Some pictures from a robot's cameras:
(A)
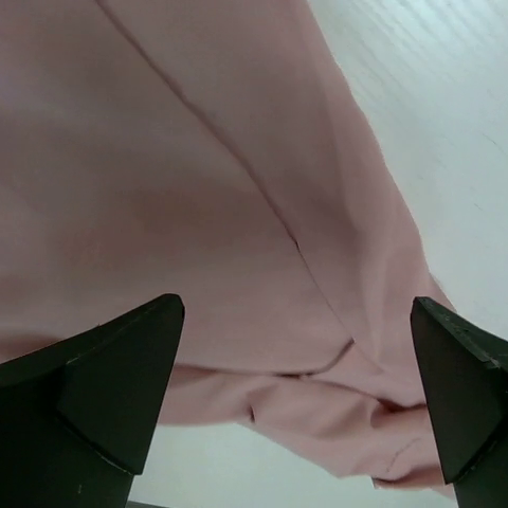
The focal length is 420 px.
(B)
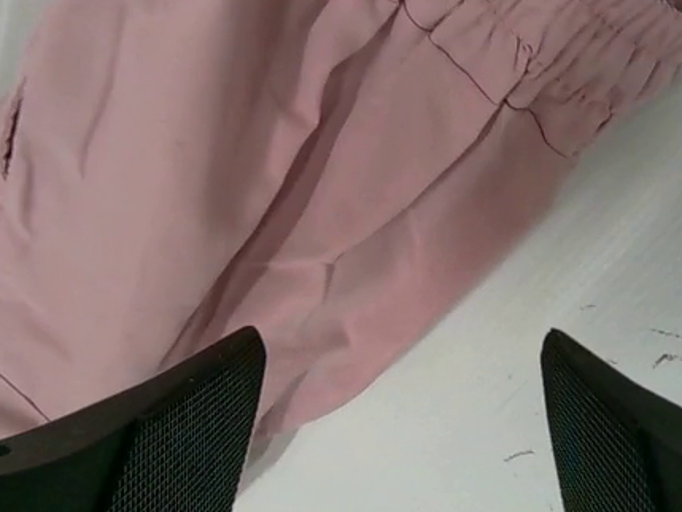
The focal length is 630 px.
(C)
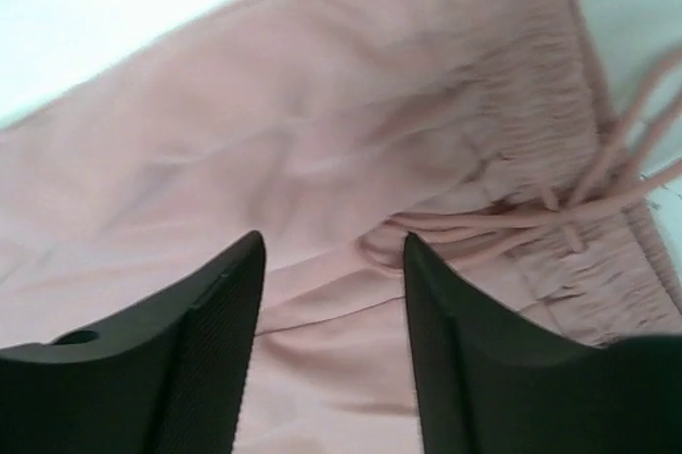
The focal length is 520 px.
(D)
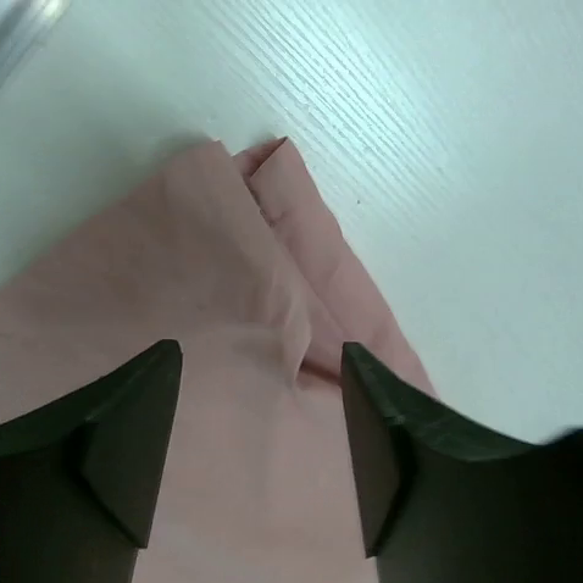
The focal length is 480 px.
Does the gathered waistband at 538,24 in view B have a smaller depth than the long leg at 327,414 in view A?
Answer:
Yes
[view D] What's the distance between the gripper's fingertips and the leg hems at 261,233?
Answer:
Approx. 104 mm
